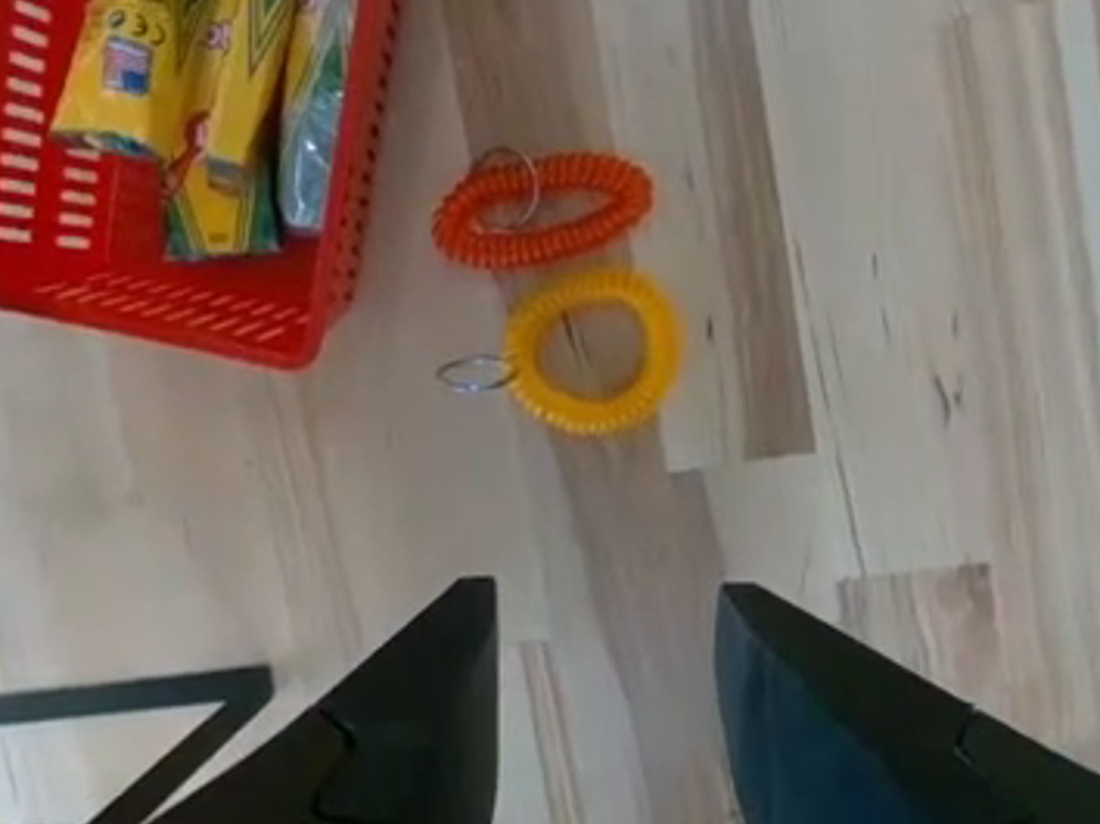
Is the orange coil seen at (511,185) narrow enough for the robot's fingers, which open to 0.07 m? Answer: Yes.
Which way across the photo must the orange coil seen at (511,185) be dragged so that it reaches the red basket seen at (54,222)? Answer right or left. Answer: left
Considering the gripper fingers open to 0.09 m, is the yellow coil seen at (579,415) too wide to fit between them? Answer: No.
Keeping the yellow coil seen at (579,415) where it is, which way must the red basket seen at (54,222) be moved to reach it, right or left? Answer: right
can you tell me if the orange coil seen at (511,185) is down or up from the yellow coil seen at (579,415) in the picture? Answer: up
